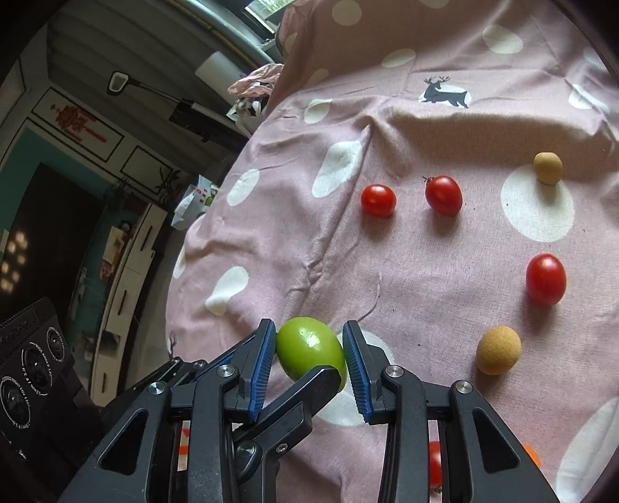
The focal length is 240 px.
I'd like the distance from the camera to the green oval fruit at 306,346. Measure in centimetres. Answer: About 11 cm.
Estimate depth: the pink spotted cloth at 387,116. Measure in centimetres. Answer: Roughly 19 cm.
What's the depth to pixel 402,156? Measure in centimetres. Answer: Somewhere near 18 cm.
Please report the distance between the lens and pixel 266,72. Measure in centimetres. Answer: Somewhere near 51 cm.
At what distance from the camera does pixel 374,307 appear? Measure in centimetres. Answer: Pixel 374,307 sits about 16 cm away.
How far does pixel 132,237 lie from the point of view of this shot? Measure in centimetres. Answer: Somewhere near 159 cm.
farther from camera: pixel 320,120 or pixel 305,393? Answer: I'd go with pixel 320,120.
